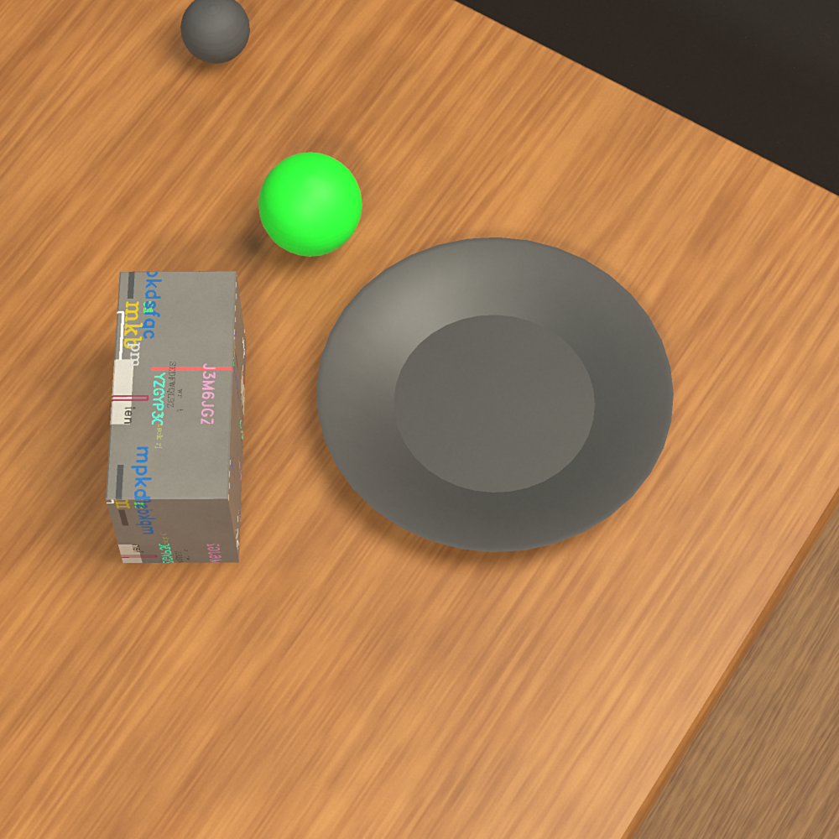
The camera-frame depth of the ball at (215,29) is 1.4 metres.
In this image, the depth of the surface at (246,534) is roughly 1.3 metres.
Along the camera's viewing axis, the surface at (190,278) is 1.3 metres out.
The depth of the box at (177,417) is 1.2 metres.
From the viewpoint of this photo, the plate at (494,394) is 1.3 metres away.
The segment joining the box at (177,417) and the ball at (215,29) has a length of 0.3 metres.
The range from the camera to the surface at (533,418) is 1.3 metres.
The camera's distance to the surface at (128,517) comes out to 1.2 metres.
